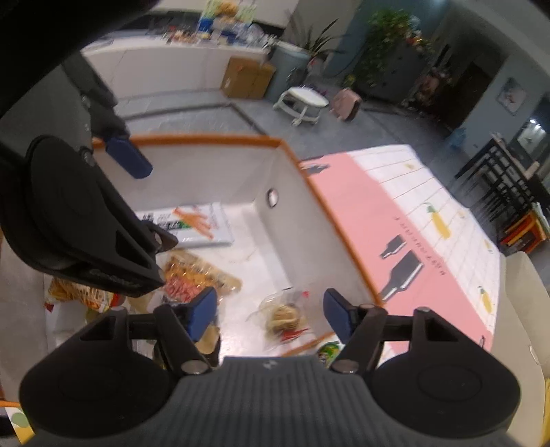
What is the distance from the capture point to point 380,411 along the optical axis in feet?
0.129

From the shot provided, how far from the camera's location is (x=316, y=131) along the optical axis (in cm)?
148.8

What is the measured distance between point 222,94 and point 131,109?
57.8 centimetres

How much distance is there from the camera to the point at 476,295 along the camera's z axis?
449 millimetres

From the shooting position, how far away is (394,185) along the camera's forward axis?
0.573 m

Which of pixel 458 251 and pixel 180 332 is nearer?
pixel 180 332

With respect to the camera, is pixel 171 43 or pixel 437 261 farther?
pixel 171 43

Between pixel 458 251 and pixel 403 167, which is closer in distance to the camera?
pixel 458 251

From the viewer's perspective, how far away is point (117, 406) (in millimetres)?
38

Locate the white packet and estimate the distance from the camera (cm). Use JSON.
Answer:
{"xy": [198, 226], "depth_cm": 29.0}

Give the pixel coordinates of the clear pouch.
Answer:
(284, 314)

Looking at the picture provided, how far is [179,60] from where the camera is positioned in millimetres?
1093

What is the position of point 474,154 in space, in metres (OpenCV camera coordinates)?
(3.427, -1.321, 3.200)

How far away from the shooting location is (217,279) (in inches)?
10.06

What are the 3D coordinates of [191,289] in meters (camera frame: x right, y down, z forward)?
(-0.071, 0.051, 0.221)

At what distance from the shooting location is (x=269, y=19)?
137.1cm

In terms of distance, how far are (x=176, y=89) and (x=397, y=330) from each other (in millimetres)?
1557

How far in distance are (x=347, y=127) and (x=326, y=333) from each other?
1.821m

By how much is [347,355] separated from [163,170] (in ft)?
0.796
